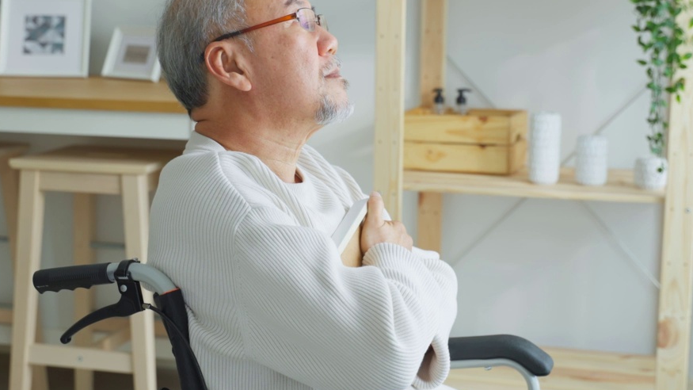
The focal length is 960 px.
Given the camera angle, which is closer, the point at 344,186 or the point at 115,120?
the point at 344,186

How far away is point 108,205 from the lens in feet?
10.2

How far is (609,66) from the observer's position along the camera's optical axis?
105 inches

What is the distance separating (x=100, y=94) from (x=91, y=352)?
2.20ft

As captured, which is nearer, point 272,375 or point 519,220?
point 272,375

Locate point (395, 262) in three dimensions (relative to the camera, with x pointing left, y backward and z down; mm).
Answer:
(-66, -1302, 92)

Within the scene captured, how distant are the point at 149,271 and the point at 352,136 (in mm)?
1690

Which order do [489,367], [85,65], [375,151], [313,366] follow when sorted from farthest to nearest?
[85,65], [375,151], [489,367], [313,366]

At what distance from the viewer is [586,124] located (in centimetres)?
269

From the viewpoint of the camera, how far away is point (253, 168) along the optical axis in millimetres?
1364

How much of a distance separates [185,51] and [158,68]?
146cm

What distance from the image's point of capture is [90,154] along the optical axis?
8.63 feet

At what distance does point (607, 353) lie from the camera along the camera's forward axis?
9.13 feet

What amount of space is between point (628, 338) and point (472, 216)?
58 centimetres

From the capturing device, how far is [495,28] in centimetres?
273

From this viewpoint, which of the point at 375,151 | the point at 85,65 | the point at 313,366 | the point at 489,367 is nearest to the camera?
the point at 313,366

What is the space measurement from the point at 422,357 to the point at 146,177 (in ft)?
4.40

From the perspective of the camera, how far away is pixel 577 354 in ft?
8.96

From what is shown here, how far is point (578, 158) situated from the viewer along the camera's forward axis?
7.99 feet

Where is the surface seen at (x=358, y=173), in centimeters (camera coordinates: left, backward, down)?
(-4, -292, -7)

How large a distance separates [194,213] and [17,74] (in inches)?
74.4

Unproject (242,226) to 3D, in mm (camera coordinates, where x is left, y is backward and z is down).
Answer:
(131, -1219, 39)

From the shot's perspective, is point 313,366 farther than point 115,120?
No
